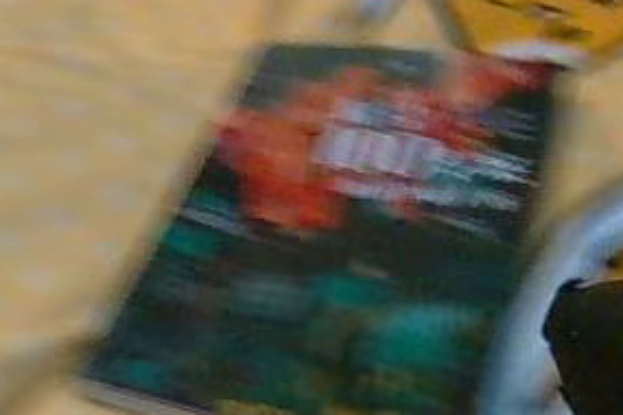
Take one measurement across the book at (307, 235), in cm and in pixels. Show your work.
Real size ≈ 13.4 cm
Opposite edges: (177, 206), (518, 283)
Size in the image = √((518 − 177)² + (283 − 206)²) = 350 px
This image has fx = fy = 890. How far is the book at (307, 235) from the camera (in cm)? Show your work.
Distance from the camera = focal length × real size / size in the image = 890 × 13.4 / 350 = 34.1 cm
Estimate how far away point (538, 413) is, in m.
0.265
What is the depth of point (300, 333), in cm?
30.7
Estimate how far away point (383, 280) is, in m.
0.313
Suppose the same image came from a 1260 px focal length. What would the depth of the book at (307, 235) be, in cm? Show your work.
Distance from the camera = focal length × real size / size in the image = 1260 × 13.4 / 350 = 48.2 cm
